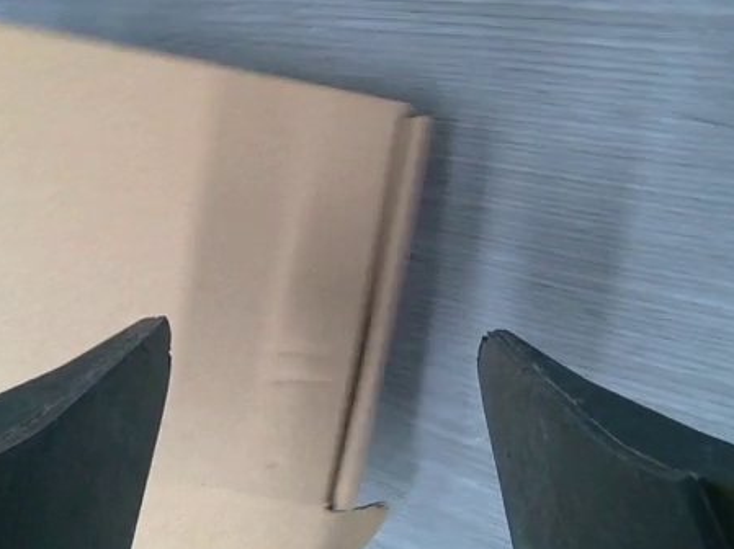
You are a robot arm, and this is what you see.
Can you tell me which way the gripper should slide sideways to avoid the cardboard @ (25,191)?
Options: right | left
right
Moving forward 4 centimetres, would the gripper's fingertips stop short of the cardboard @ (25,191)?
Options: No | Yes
Yes
